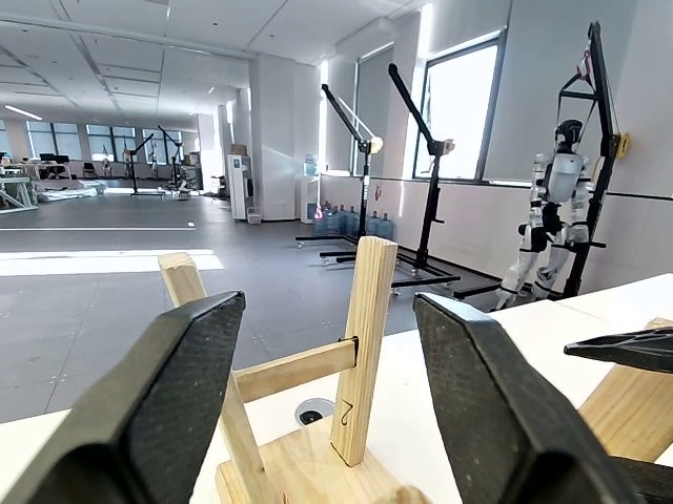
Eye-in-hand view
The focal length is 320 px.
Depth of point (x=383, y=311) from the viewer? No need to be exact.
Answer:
266 mm.
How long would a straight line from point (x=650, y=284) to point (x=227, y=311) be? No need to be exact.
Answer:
1245 mm.
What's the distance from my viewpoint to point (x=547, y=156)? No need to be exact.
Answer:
1809 mm.
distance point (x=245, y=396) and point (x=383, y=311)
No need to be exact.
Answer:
124 mm.
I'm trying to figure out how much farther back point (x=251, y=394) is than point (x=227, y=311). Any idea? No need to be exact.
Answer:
135 mm.
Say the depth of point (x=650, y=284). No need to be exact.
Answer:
913 mm.
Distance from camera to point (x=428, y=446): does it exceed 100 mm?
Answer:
Yes.
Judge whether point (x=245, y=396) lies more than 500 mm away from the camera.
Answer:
No.
